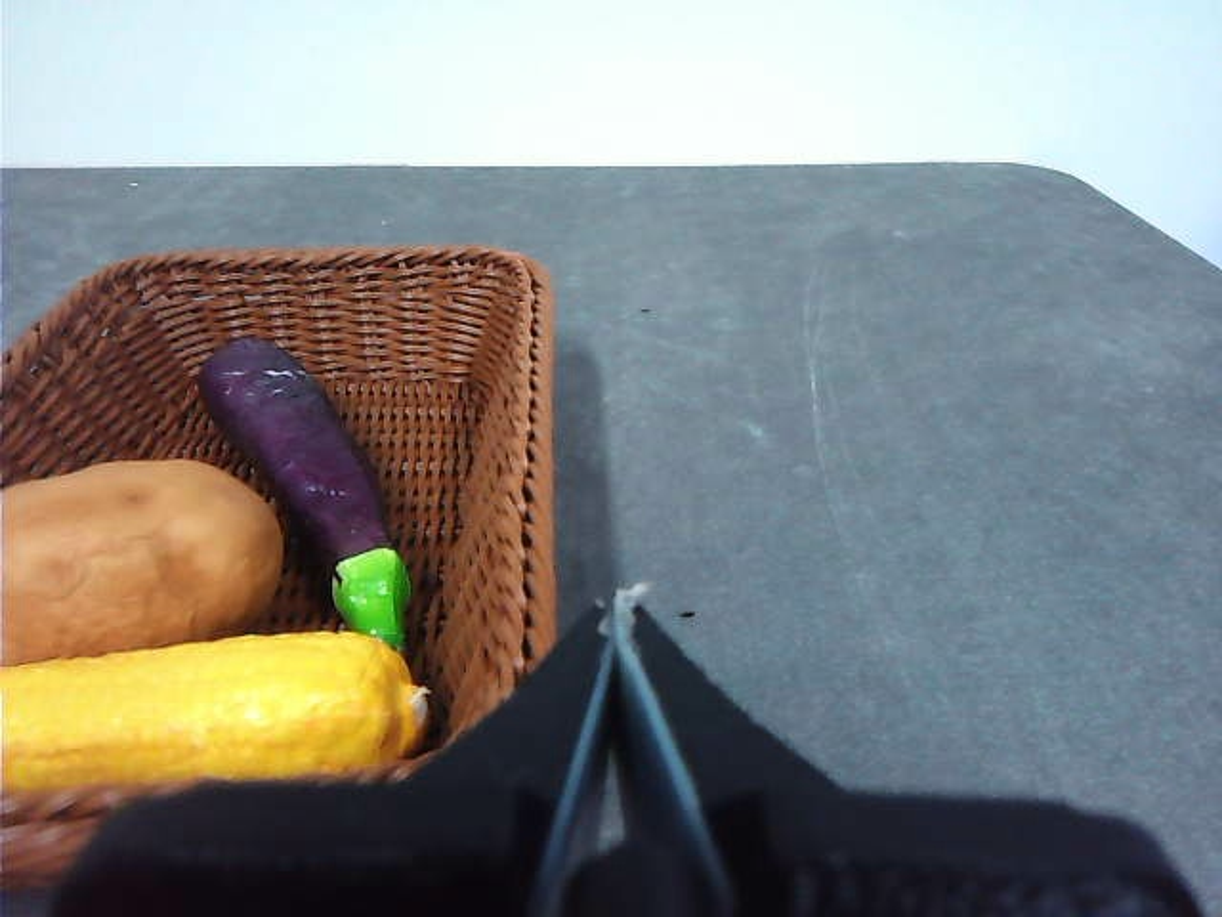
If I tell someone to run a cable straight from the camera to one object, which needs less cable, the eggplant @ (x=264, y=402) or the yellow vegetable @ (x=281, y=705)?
The yellow vegetable.

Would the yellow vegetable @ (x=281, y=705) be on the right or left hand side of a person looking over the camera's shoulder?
Left.

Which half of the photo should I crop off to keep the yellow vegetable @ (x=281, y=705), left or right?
Right.

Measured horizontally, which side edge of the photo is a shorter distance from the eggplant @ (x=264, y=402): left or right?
Left.

